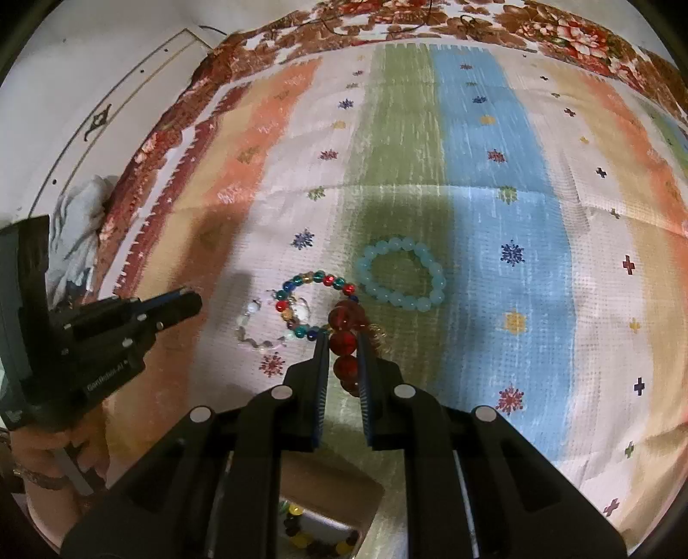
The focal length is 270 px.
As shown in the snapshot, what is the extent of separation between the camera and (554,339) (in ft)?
0.494

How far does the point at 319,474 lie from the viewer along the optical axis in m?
0.159

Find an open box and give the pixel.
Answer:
[318, 529]

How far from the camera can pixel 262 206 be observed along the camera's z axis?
0.930ft

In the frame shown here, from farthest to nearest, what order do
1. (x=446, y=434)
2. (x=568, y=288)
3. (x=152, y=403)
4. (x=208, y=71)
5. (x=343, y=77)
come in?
(x=208, y=71) > (x=343, y=77) > (x=152, y=403) > (x=568, y=288) > (x=446, y=434)

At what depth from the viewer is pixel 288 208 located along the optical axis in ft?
0.884

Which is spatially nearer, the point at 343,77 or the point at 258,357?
the point at 258,357

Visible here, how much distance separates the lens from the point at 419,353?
0.183 meters

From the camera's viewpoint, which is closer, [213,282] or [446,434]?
[446,434]

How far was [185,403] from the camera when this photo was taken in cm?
21.1

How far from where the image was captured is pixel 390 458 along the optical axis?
157 millimetres

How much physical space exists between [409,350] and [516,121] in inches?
11.74

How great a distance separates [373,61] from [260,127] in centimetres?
24.1

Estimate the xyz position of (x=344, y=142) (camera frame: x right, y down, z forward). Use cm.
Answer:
(0.1, -16.2, 28.7)

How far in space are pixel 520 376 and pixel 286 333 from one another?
19.1cm

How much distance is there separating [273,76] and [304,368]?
0.616 metres

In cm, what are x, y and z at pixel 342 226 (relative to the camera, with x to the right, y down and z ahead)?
(-0.2, -4.8, 24.1)

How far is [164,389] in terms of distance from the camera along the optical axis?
0.225 meters
